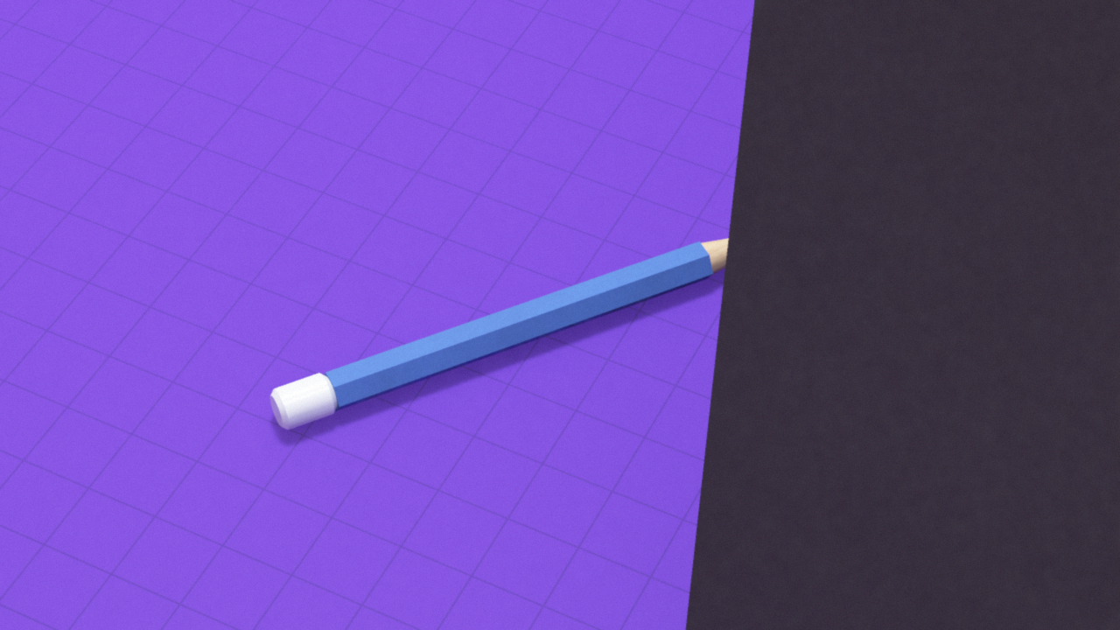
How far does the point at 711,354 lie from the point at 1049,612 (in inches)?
5.51

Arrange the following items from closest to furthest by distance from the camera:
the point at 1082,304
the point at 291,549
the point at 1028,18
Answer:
the point at 1028,18 < the point at 1082,304 < the point at 291,549

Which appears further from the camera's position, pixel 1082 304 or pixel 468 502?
pixel 468 502

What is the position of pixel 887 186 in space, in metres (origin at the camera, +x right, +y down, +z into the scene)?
(0.041, -0.016, 0.291)

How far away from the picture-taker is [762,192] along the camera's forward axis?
0.301 metres

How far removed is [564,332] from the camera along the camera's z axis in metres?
0.468

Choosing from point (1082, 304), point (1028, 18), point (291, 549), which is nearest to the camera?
point (1028, 18)

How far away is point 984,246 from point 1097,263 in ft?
0.047

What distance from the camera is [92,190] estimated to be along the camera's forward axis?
1.614ft

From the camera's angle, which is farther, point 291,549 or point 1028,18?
point 291,549

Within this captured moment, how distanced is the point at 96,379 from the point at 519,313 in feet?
0.274

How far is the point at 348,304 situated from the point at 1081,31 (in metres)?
0.235

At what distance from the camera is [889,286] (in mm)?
303

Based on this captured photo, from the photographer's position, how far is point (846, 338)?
31.4 centimetres

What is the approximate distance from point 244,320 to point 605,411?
0.075m

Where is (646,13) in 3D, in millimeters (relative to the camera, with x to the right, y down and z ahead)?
(20, -69, 534)

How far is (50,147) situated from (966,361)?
0.256 meters

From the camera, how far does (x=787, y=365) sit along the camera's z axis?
322 millimetres

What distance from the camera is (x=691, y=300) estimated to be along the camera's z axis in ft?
1.558

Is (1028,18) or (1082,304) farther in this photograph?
(1082,304)

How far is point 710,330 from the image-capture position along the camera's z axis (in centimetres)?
47.0

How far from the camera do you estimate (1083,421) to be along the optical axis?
0.306 metres

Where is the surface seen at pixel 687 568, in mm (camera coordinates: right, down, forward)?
(23, 47, 430)
